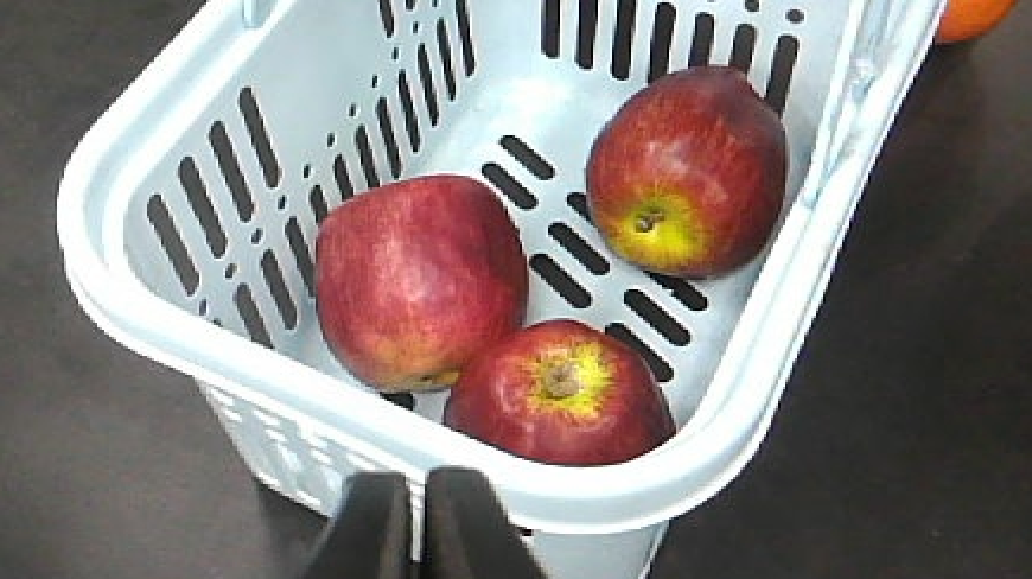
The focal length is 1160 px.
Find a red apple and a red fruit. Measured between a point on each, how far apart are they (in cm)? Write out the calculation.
Red apple: pixel (689, 160), depth: about 40.8 cm
Red fruit: pixel (421, 278), depth: about 39.1 cm
Difference across the image: about 10.3 cm
Depth difference = 40.8 - 39.1 = 1.7 cm
Straight-line distance = sqrt(difference across the image^2 + depth difference^2) = sqrt(10.3^2 + 1.7^2) = 10.4 cm
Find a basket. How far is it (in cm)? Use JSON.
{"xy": [430, 17], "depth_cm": 45.2}
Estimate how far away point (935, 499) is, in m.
0.412
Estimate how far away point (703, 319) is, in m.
0.435
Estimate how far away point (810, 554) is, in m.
0.402
